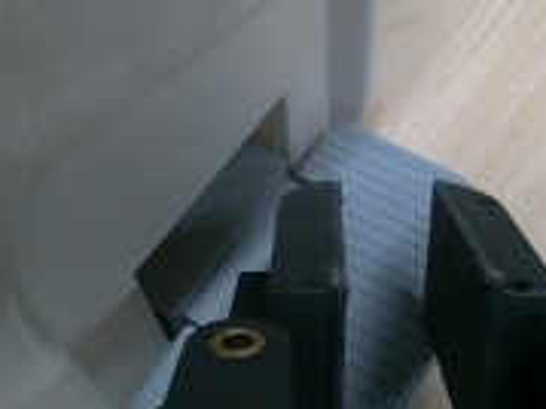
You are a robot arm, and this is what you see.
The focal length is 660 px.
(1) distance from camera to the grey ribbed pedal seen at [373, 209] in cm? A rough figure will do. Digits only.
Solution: 11
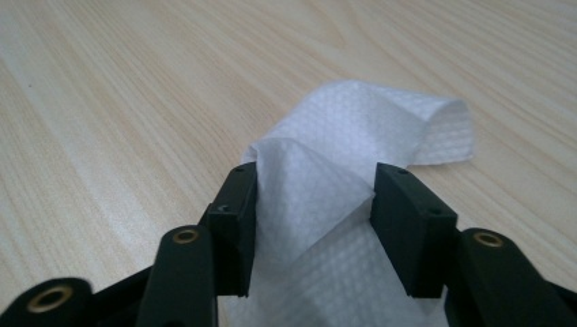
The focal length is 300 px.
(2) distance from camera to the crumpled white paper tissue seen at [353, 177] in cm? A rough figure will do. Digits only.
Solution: 9
